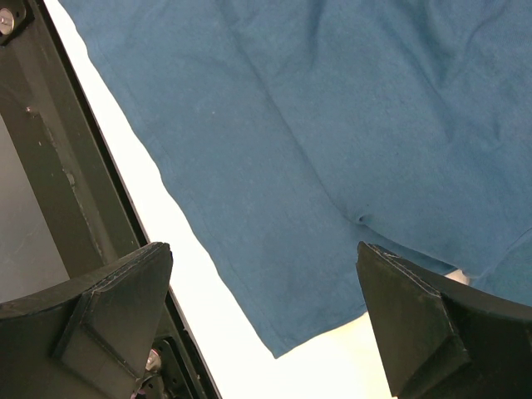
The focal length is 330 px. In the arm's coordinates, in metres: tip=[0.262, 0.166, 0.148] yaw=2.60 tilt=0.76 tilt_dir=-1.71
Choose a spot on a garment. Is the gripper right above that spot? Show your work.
Garment: pixel (309, 129)
Going straight down, the gripper lands at: (319, 191)
Offset right in the picture ≈ -0.009 m
Offset up in the picture ≈ 0.053 m
Picture right, in the arm's axes = (cos(yaw), sin(yaw)) = (cos(2.60), sin(2.60)) = (-0.857, 0.516)
Picture up, in the arm's axes = (-sin(yaw), cos(yaw)) = (-0.516, -0.857)
Move = offset right × picture right + offset up × picture up = -0.009 × (-0.857, 0.516) + 0.053 × (-0.516, -0.857) = (-0.020, -0.050) m
Target = tip + move = (0.262, 0.166) + (-0.020, -0.050) = (0.242, 0.116) m
Length of the move = √((-0.020)² + (-0.050)²) = 0.054 m
Lined up (within 0.02 m)? 0.054 ≥ 0.02, so no
